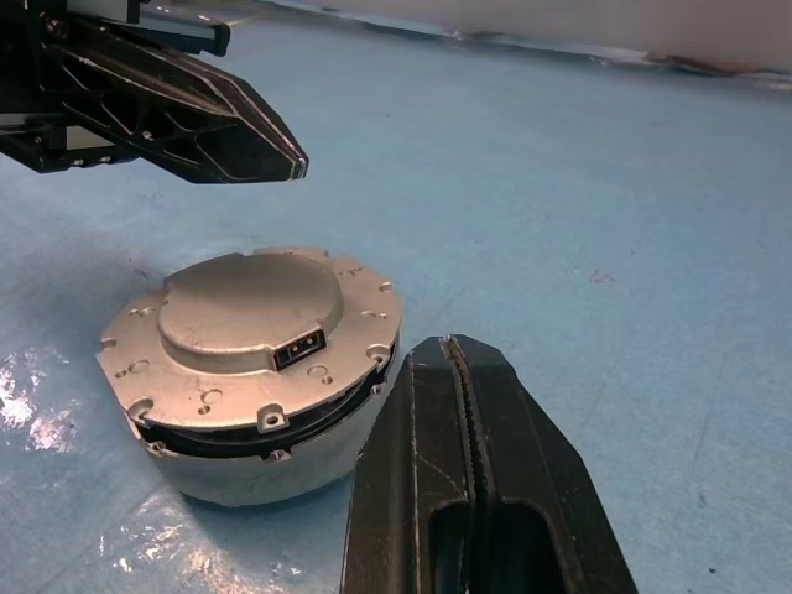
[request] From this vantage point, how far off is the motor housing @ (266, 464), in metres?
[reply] Maybe 0.124 metres.
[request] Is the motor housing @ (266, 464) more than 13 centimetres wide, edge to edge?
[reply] no
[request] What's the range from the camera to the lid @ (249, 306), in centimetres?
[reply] Roughly 14.4 centimetres from the viewpoint.
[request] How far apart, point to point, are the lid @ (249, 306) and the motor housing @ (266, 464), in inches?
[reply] It's about 1.8 inches.
